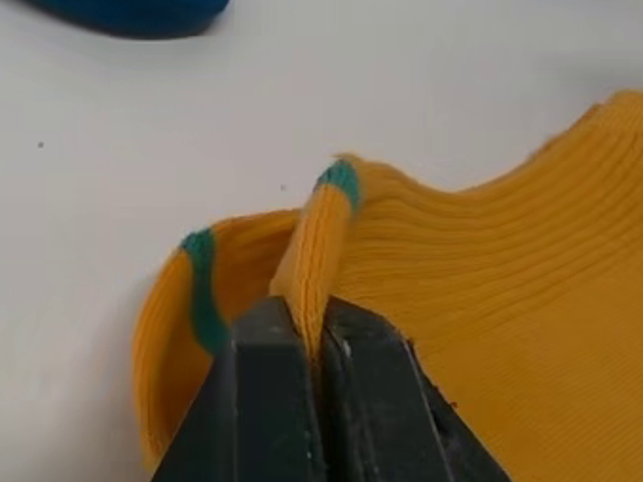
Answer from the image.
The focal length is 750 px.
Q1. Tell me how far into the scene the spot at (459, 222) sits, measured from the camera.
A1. 0.158 m

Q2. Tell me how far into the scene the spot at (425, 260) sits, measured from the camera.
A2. 0.148 m

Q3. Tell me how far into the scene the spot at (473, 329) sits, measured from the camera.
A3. 0.150 m

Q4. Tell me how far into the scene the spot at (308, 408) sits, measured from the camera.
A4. 0.068 m

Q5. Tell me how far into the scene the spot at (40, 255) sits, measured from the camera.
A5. 0.129 m

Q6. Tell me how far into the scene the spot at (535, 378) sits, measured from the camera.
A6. 0.152 m

